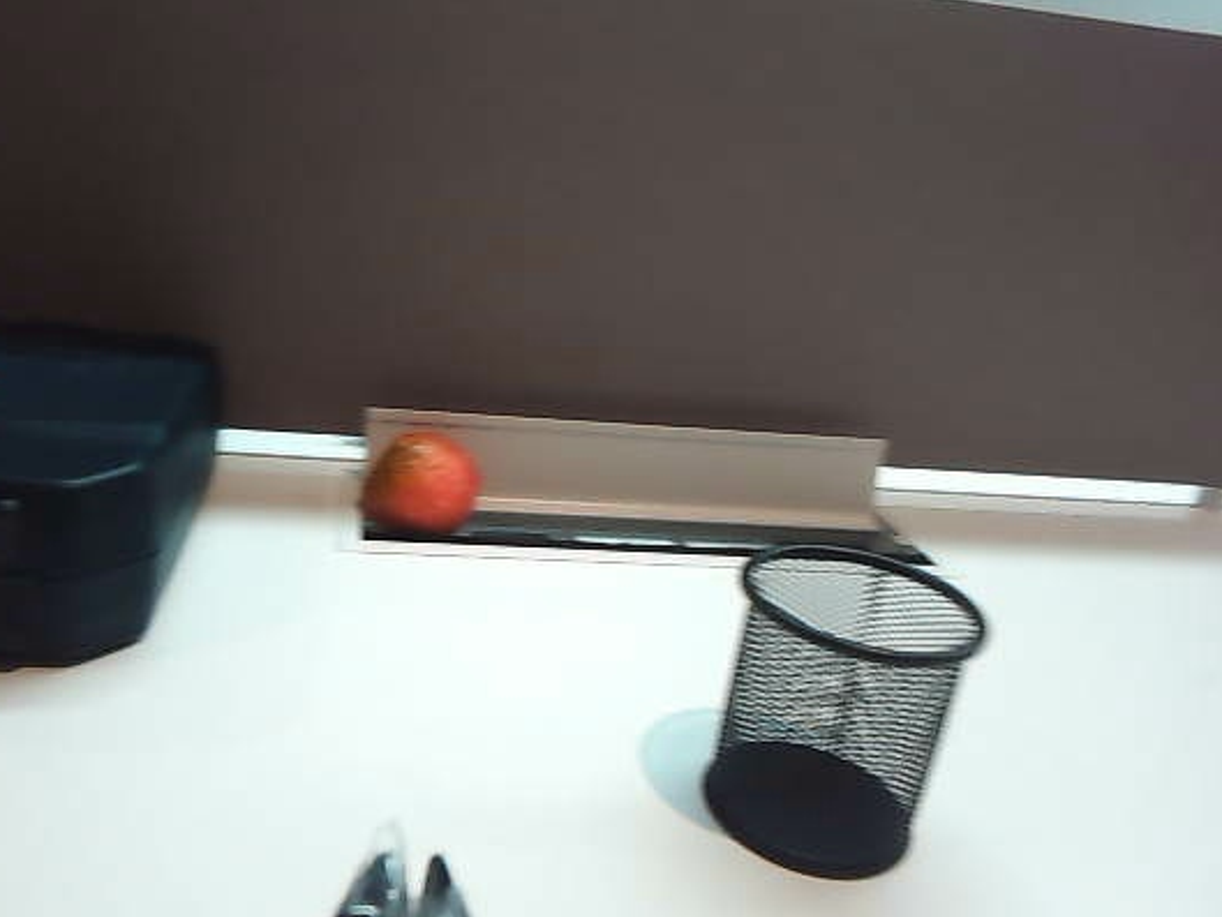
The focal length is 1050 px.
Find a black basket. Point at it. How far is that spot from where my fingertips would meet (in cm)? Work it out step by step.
Where the fingertips would meet: at (404, 898), depth ≈ 9.5 cm
Black basket: at (818, 701), depth ≈ 37.7 cm
Forward = object depth − fingertip depth = 37.7 − 9.5 = 28.2 cm
Right of the fingertips ≈ 12.1 cm
Down from the fingertips ≈ 4.2 cm
Total distance = √(forward² + right² + down²) = √(28.2² + 12.1² + 4.2²) = 31.0 cm
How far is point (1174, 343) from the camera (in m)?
0.778
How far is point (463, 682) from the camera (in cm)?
49.8
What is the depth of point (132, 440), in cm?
49.5
